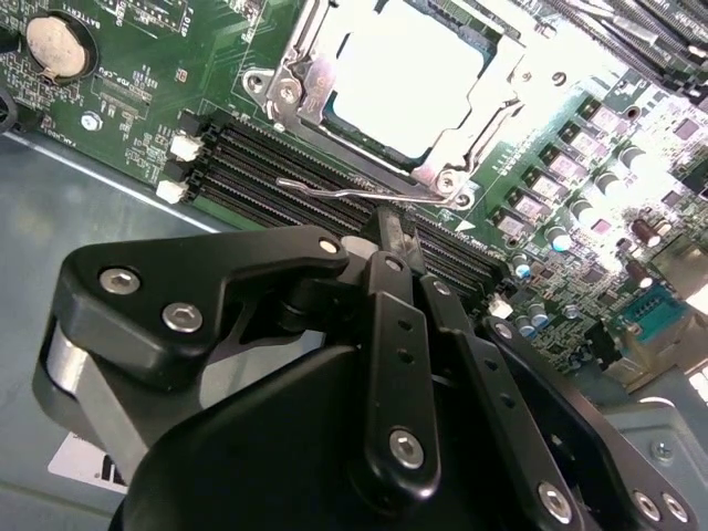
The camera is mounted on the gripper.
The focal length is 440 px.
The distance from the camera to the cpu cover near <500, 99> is 6.1 inches.
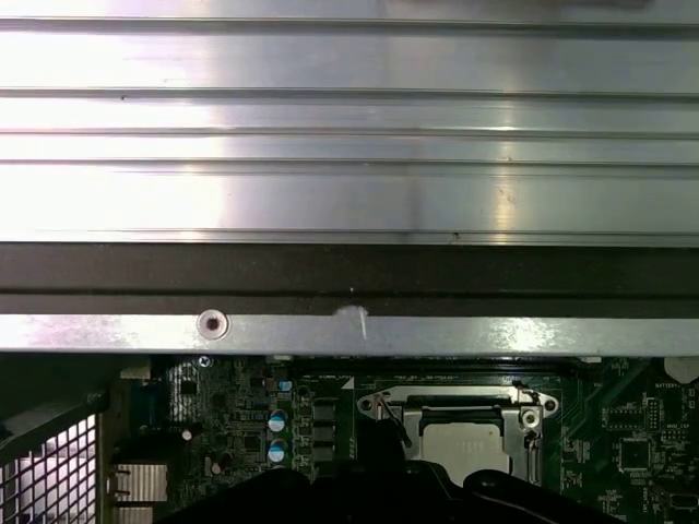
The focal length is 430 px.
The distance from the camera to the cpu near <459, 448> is 8.3 inches.
